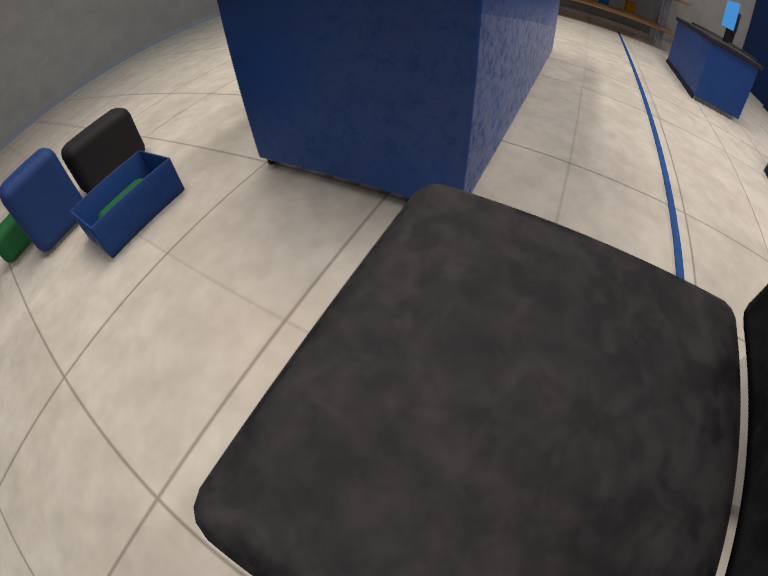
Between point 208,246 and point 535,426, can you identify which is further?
point 208,246

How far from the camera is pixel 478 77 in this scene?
0.753 metres

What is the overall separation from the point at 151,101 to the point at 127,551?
3138 millimetres

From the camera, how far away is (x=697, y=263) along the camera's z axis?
1.008m

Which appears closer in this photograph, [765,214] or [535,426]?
[535,426]

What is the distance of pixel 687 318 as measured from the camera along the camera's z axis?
0.994ft

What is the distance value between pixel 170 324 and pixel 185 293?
11.9 cm

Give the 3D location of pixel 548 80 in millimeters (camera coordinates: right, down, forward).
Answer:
(1142, -1440, 2006)

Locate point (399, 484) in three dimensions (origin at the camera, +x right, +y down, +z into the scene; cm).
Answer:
(1.2, 14.7, 24.0)

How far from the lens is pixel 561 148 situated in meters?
1.443

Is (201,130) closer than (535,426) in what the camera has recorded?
No

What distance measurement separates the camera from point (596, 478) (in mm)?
225

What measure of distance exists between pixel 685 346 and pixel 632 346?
7.8 cm

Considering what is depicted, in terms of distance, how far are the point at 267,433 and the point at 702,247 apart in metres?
1.644

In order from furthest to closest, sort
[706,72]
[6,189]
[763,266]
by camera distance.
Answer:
[706,72] > [763,266] > [6,189]

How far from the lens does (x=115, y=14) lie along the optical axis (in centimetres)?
416.3

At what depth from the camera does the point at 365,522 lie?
0.730 feet

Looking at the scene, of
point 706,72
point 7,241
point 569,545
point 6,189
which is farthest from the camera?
point 706,72

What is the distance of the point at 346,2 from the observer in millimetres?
705

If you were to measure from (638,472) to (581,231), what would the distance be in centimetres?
107.5

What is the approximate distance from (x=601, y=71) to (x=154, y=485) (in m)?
3.763

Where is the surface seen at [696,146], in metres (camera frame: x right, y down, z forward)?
(2.054, -0.930, 1.577)

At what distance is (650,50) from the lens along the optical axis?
3.336 meters
